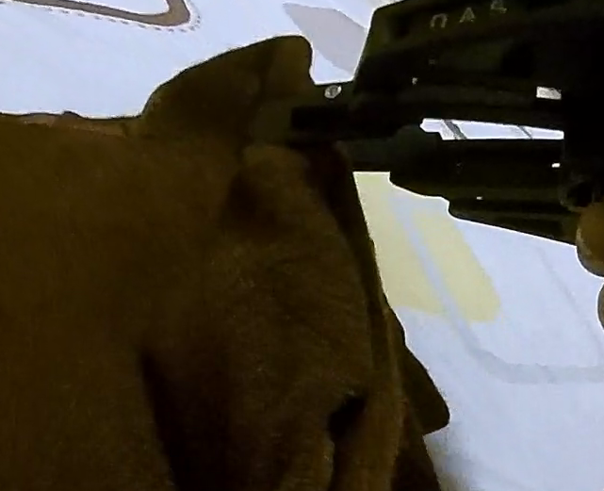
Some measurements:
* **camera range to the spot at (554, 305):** 38.1cm
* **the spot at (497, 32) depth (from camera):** 11.7cm
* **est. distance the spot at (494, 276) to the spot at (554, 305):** 5.9cm
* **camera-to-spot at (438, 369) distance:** 26.8cm
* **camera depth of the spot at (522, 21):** 11.3cm
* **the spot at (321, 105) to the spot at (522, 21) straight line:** 7.1cm
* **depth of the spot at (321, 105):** 17.1cm
